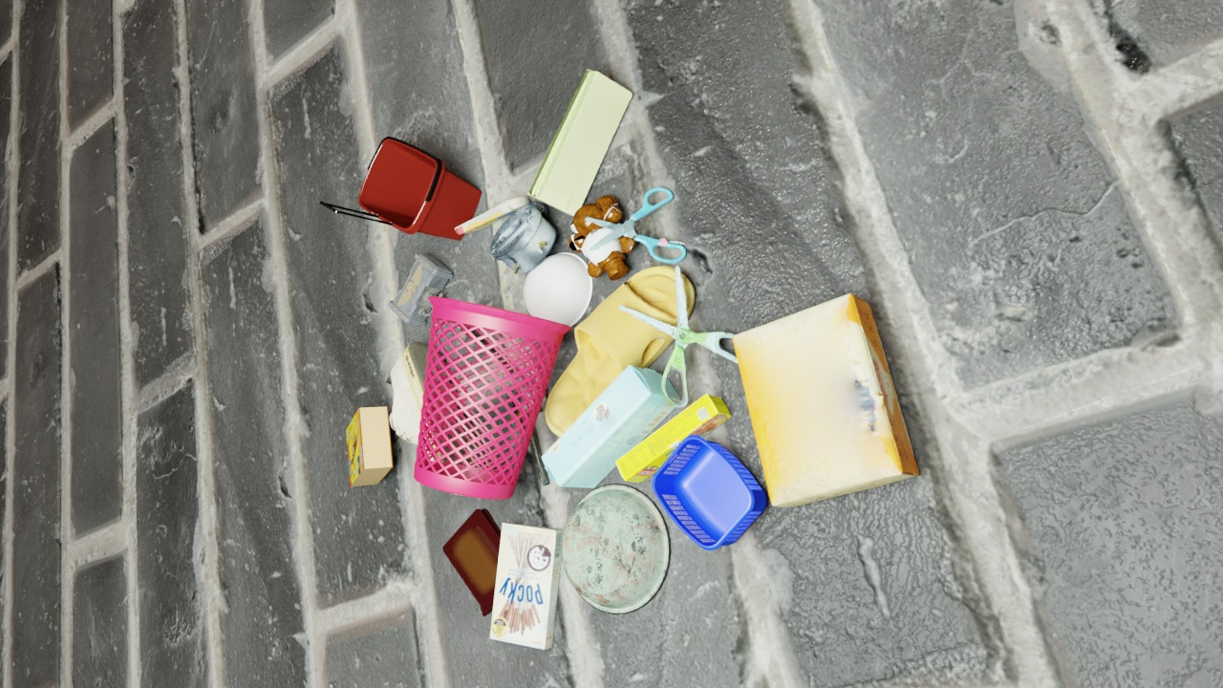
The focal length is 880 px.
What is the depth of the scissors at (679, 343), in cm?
103.6
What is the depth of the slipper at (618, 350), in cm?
109.7
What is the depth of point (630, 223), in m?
1.101
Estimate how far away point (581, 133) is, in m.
1.145
